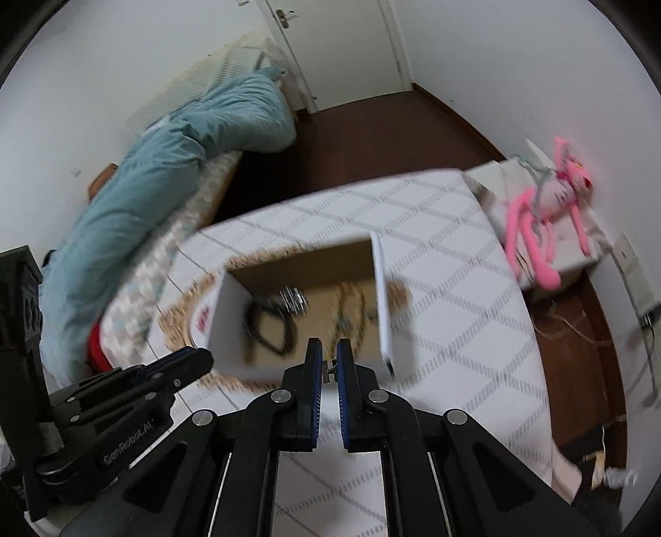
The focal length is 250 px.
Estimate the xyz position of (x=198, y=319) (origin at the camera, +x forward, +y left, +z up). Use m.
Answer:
(0.350, 0.198, -0.058)

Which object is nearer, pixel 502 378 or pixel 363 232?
pixel 502 378

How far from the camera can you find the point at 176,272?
436 mm

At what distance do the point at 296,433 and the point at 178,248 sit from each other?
567 millimetres

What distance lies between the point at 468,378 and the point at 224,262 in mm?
383

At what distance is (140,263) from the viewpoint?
1.509 feet

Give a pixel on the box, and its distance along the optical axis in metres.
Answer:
(382, 298), 0.197 metres

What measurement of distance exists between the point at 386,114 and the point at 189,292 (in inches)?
67.71

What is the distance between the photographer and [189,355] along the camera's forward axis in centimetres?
14.3

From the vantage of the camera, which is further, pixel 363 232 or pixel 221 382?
pixel 363 232

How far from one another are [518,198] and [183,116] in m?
1.018

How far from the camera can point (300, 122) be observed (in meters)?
1.824

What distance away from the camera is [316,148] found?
4.707 ft

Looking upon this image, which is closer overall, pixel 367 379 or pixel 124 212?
pixel 367 379

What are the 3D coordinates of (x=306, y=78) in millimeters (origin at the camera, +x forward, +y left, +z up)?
(1578, 180, 1635)

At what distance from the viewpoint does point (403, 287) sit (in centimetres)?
27.5

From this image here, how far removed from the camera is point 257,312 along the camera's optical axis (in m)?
0.316

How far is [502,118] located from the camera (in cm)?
69.6
